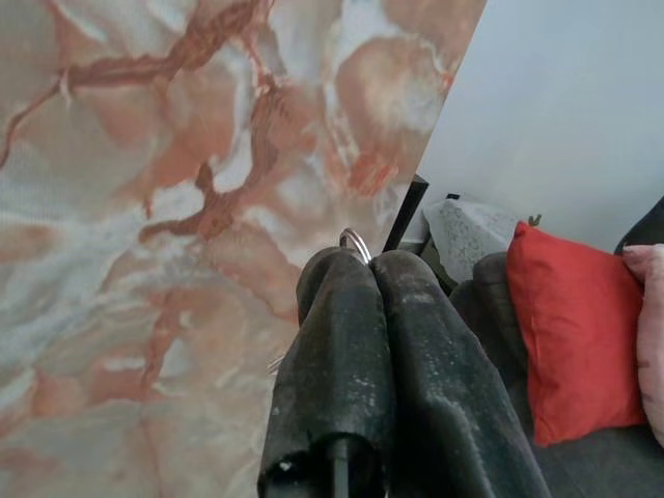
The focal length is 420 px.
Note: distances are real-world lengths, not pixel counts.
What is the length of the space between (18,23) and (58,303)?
12.9 centimetres

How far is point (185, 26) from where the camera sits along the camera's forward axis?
180 millimetres

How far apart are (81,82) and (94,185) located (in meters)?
0.046

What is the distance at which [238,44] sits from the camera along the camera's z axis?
0.642ft

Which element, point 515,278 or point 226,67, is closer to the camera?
point 226,67

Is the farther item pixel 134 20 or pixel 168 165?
pixel 168 165

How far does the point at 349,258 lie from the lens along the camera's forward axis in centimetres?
8.7

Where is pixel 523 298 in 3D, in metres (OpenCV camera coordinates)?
(0.346, 0.103, 0.739)

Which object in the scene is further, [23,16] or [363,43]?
[363,43]

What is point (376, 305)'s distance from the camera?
6.9 centimetres

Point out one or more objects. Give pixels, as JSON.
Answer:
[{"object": "keys", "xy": [356, 242]}]

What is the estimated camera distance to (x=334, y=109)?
0.246 meters

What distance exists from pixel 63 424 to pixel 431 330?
282 mm

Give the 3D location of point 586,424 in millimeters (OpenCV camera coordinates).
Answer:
(417, 299, 668)

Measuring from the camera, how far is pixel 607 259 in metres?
0.792

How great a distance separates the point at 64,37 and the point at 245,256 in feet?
0.478

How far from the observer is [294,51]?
0.700ft

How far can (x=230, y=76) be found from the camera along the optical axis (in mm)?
202
